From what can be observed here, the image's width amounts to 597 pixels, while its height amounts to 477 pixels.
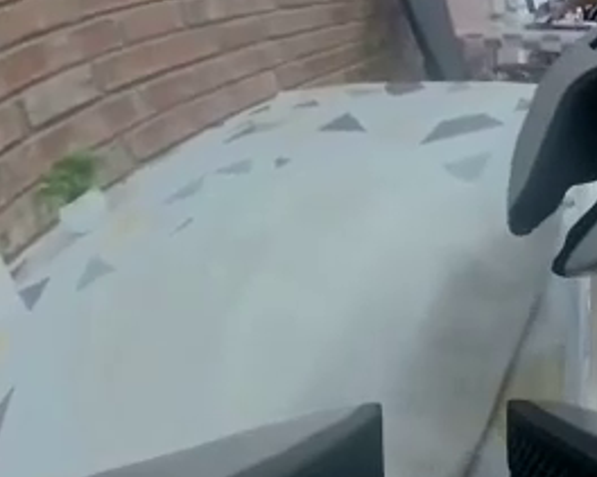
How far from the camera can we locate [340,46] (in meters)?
0.887

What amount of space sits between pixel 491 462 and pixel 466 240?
0.137 metres

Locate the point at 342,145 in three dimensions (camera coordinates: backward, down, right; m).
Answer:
(-0.406, -0.111, 0.048)

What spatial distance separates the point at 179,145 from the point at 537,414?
0.657 metres

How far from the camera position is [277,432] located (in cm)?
9.3

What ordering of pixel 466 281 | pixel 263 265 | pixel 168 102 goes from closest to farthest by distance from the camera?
pixel 466 281, pixel 263 265, pixel 168 102

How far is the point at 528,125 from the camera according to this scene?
0.135 meters

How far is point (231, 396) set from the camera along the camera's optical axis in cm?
17.2

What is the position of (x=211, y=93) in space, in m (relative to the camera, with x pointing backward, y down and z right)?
(-0.658, -0.266, -0.175)

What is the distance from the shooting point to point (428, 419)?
121mm

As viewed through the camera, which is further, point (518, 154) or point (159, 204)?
point (159, 204)

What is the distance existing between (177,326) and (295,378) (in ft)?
0.332

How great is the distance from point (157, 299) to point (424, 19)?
1.020m

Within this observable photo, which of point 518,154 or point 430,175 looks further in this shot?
point 430,175

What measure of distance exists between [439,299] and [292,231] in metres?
0.139

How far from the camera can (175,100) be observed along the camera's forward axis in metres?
0.609

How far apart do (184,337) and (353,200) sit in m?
0.164

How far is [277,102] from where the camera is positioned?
2.344 ft

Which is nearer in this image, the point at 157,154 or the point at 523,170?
the point at 523,170

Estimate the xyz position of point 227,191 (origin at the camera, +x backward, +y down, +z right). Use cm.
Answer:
(-39.5, -5.1, -7.8)

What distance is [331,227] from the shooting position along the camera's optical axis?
26.5cm

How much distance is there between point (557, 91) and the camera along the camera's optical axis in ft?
0.394

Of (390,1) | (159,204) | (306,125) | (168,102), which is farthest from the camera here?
(390,1)
